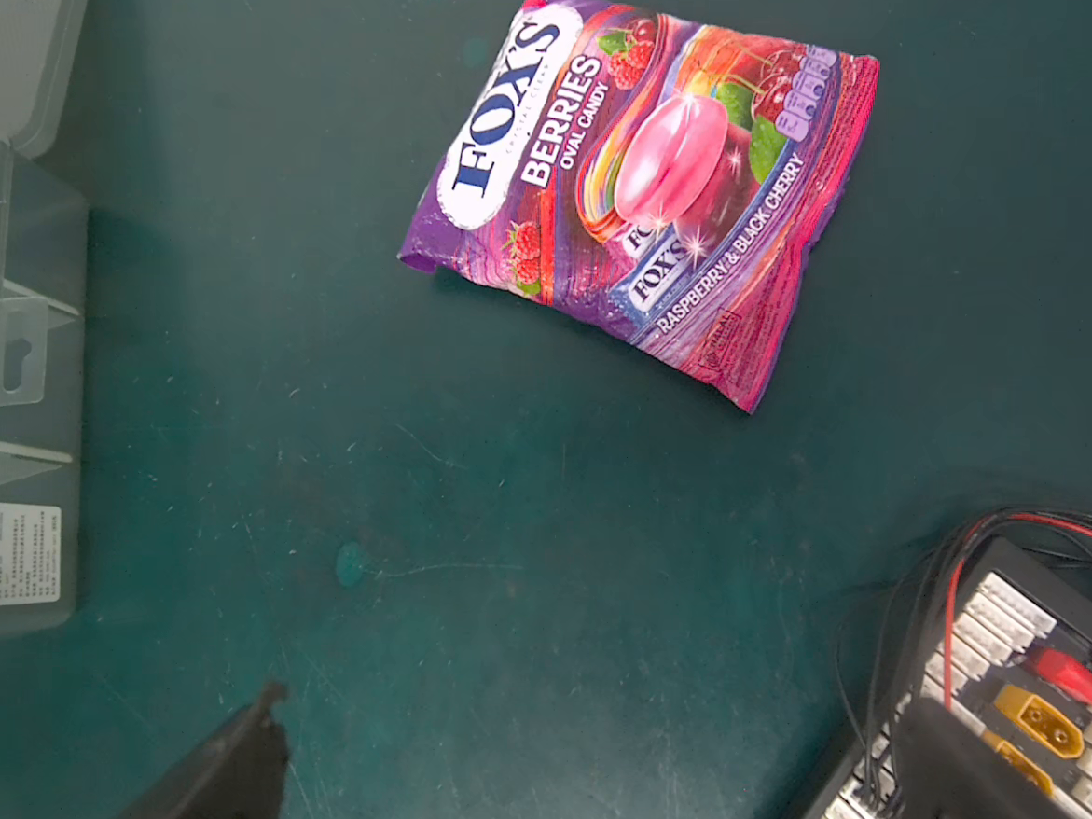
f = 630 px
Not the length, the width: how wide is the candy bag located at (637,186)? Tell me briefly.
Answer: The physical width of the candy bag located at (637,186) comes out to 14 cm.
